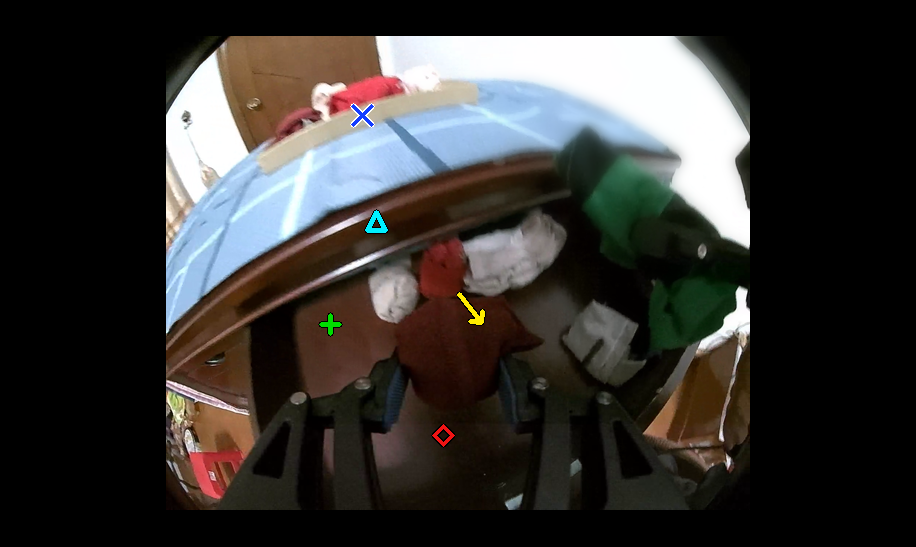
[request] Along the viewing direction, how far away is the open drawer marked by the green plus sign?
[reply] Its depth is about 231 mm.
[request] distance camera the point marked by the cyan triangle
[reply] Looks like 119 mm.
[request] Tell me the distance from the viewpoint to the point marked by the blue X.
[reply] About 190 mm from the camera.
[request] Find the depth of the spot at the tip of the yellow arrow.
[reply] It's roughly 100 mm from the lens.
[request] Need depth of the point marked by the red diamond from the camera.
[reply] The point marked by the red diamond sits about 172 mm away.
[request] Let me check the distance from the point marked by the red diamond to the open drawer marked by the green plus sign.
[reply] I'd say 172 mm.
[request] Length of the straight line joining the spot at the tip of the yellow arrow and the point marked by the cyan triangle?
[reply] About 80 mm, straight-line.
